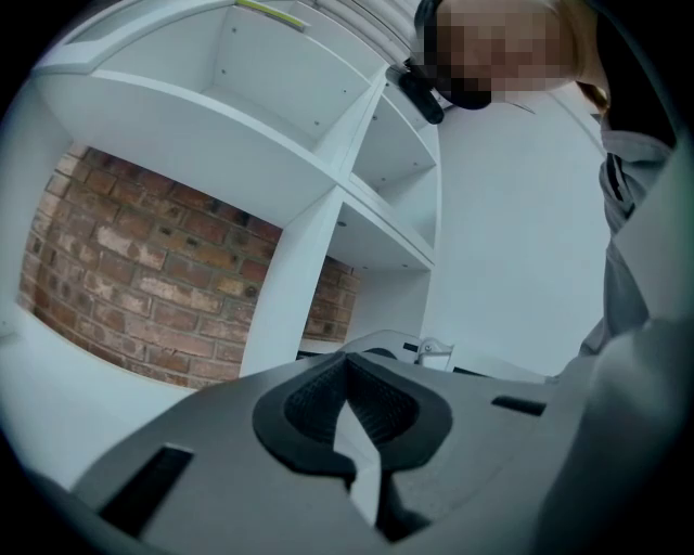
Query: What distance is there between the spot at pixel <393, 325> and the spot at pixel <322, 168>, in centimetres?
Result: 33.5 cm or so.
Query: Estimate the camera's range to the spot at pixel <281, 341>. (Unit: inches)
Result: 6.5 in from the camera.
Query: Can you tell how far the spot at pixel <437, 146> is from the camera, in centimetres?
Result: The camera is 43.2 cm from the spot at pixel <437, 146>.
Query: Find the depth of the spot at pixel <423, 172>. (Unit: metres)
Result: The depth is 0.426 m.
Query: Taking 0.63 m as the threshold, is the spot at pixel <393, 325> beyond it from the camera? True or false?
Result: false
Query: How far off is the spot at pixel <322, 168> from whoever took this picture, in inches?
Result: Close to 6.6 in.
